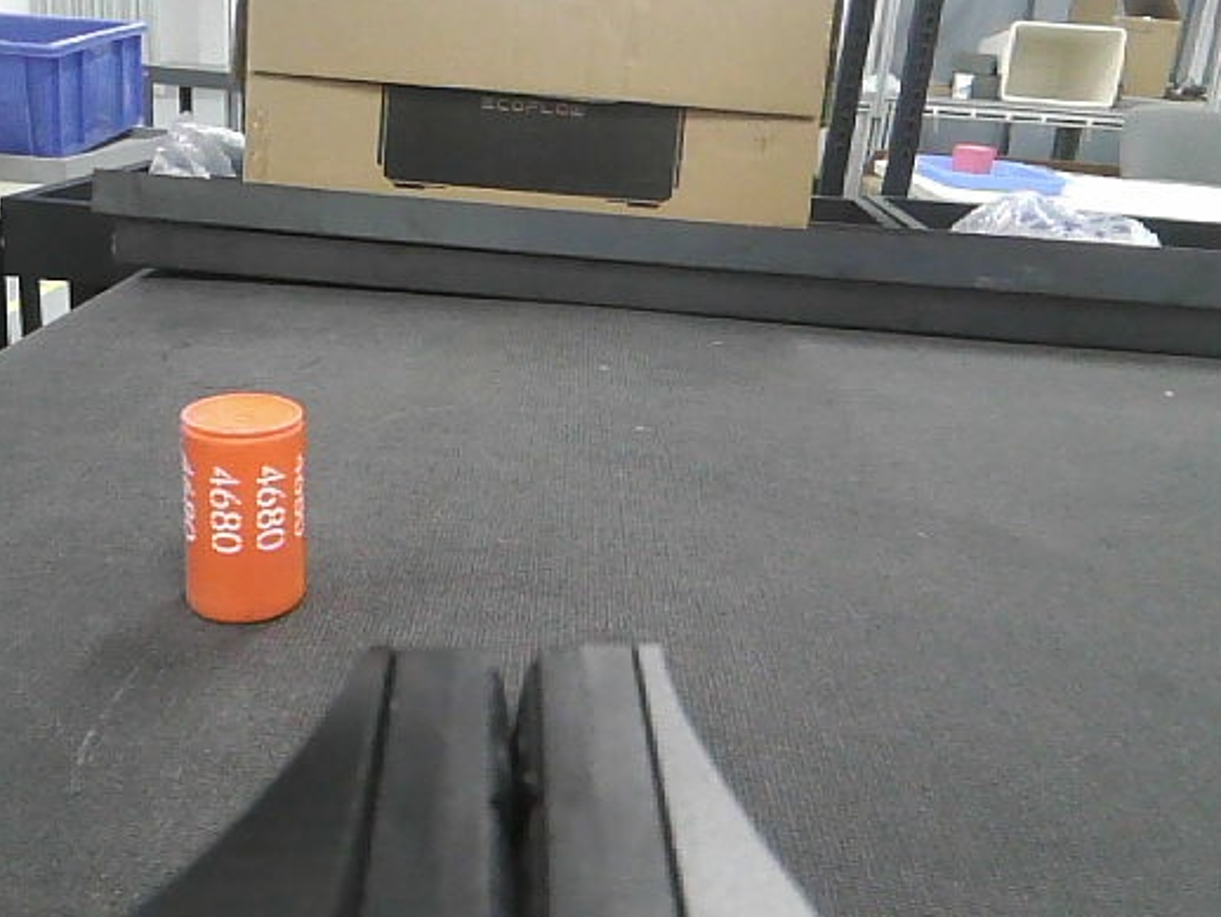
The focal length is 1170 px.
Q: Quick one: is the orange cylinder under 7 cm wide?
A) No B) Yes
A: B
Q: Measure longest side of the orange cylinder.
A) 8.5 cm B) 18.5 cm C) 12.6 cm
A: A
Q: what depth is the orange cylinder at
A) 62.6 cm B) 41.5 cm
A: B
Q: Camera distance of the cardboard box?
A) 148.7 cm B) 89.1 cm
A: B
